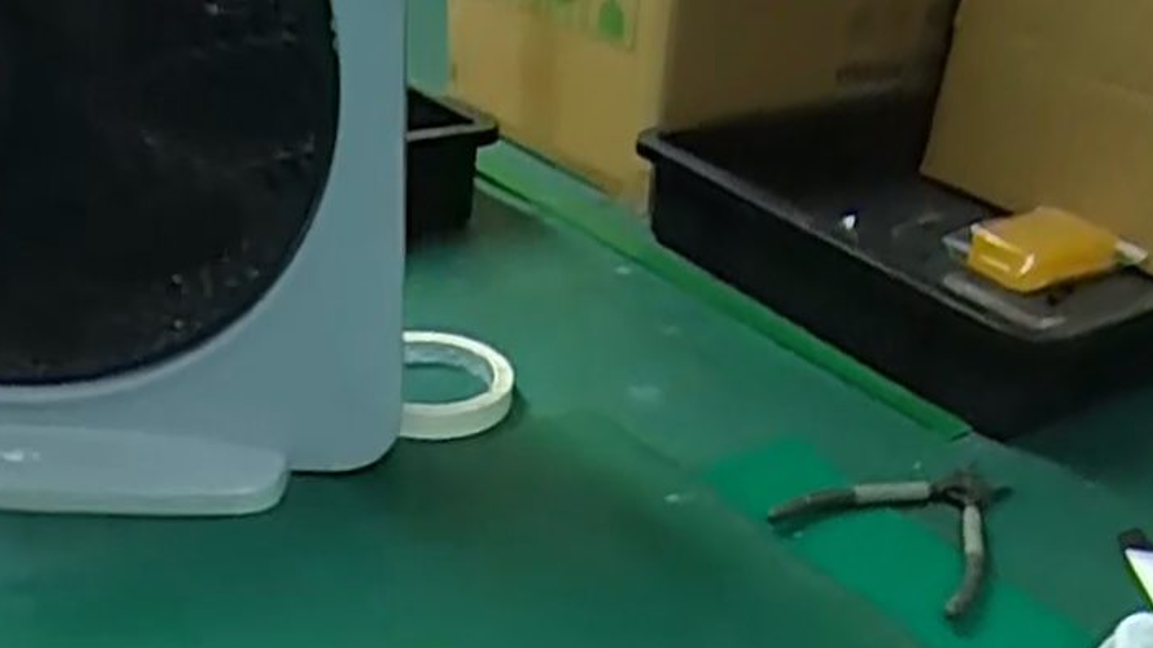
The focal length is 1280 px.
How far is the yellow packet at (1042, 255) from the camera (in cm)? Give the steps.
Endpoints: (960, 247), (1147, 255)
Actual span ≈ 14.4 cm
Span in the image = √((1147 − 960)² + (255 − 247)²) = 187 px
Depth = focal length × actual span ÷ span in the image = 1280 × 14.4 ÷ 187 = 98.6 cm
